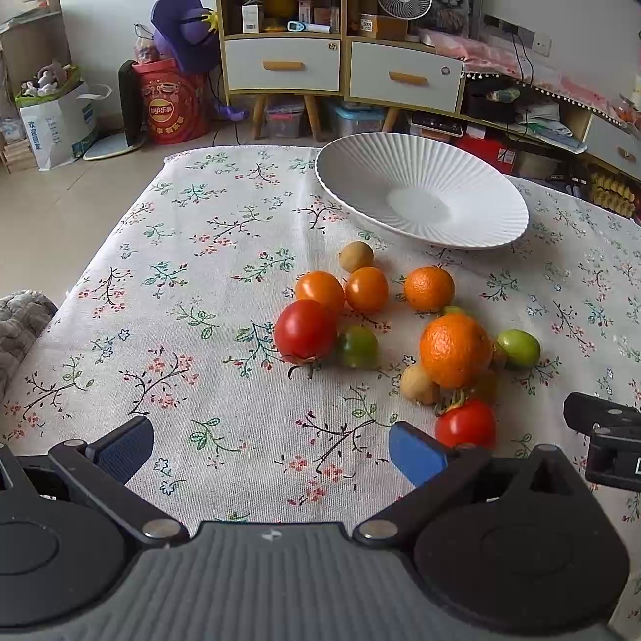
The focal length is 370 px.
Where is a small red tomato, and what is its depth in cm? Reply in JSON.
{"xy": [465, 423], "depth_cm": 16.7}
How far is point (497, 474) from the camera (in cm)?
7.8
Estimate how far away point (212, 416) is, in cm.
21.0
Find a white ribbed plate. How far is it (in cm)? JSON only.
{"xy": [423, 196], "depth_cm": 33.1}
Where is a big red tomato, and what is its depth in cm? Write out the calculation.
Pixel: (305, 331)
Endpoints: (302, 364), (309, 298)
Apparent size = sqrt((309 - 302)^2 + (364 - 298)^2) = 66 px
Actual size: about 3.9 cm
Distance = focal length * actual size / apparent size = 370 * 3.9 / 66 = 21.9 cm
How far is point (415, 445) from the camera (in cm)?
11.3
